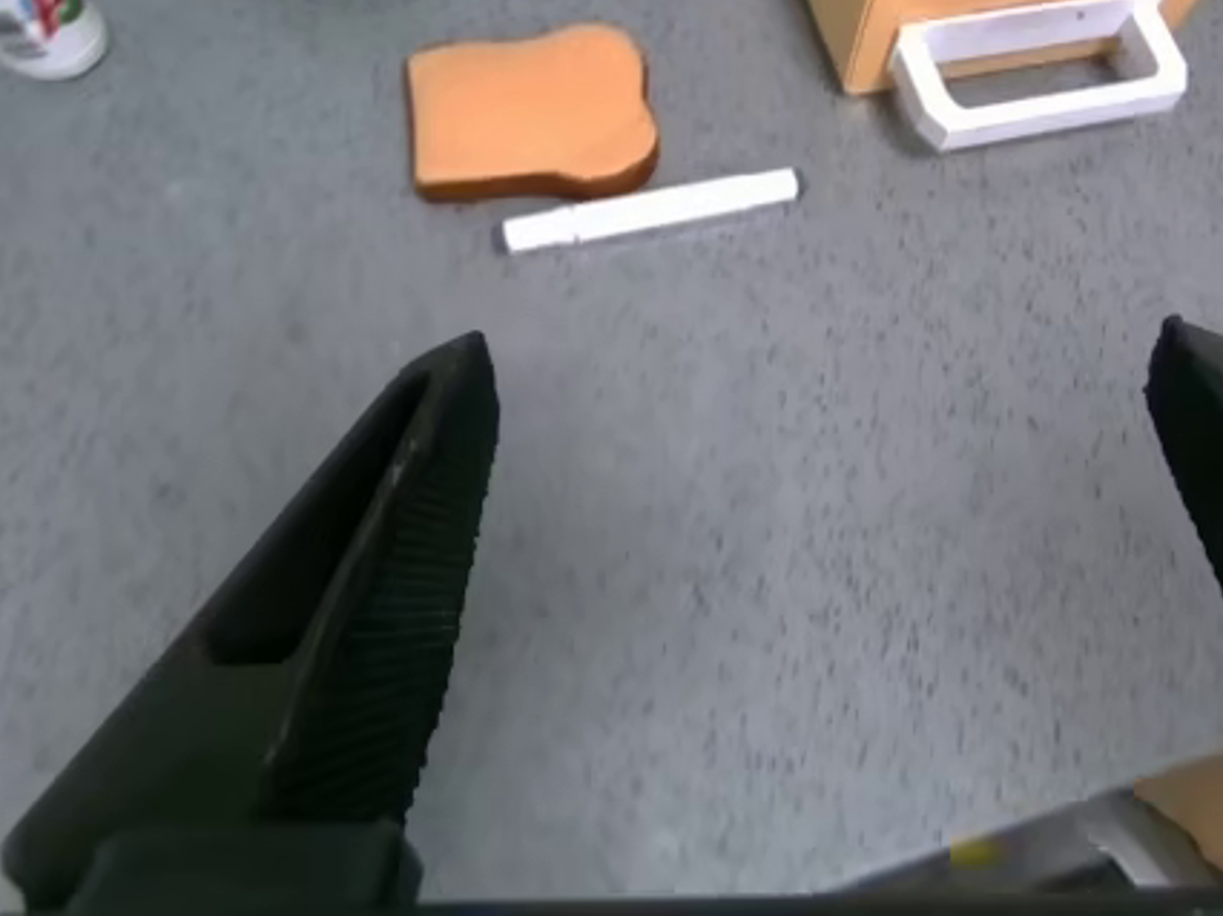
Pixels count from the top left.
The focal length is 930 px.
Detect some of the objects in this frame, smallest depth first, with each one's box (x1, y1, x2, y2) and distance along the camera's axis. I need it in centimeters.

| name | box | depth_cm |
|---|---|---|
| white marker | [502, 169, 801, 253] | 43.5 |
| toy bread slice | [408, 23, 657, 201] | 44.4 |

